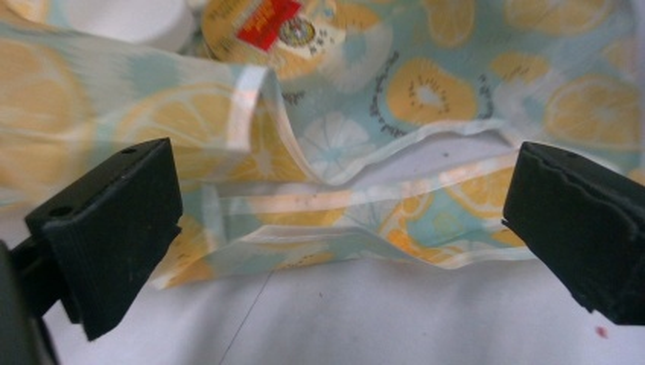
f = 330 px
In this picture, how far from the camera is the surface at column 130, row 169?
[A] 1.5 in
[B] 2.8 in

B

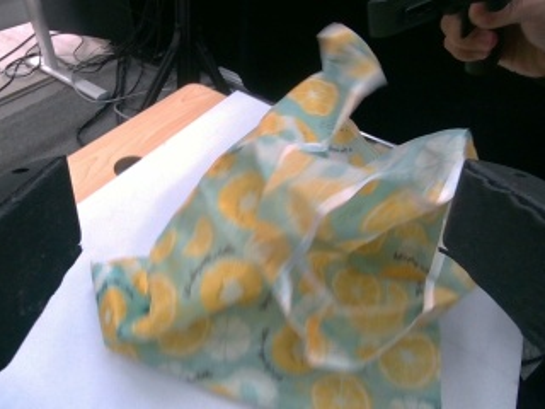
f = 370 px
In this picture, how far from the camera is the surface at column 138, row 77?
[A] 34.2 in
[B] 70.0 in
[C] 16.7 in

B

